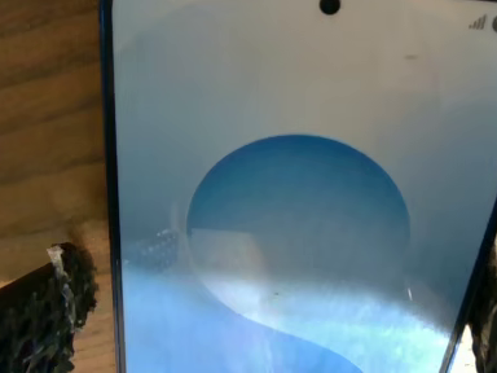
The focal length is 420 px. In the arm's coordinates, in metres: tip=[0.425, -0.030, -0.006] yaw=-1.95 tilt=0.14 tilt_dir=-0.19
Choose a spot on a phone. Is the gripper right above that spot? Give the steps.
Phone: at (322, 93)
Spot straight below the gripper: (277, 289)
Gap right in the picture ≈ 0.007 m
Gap up in the picture ≈ 0.046 m
Picture right, in the arm's axes = (cos(yaw), sin(yaw)) = (cos(-1.95), sin(-1.95)) = (-0.370, -0.929)
Picture up, in the arm's axes = (-sin(yaw), cos(yaw)) = (0.929, -0.370)
Move = gap right × picture right + gap up × picture up = 0.007 × (-0.370, -0.929) + 0.046 × (0.929, -0.370) = (0.040, -0.024) m
Goal = tip + move = (0.425, -0.030) + (0.040, -0.024) = (0.465, -0.054) m
Length of the move = √(0.040² + (-0.024)²) = 0.047 m
Lined up (within 0.02 m)? 0.047 ≥ 0.02, so no
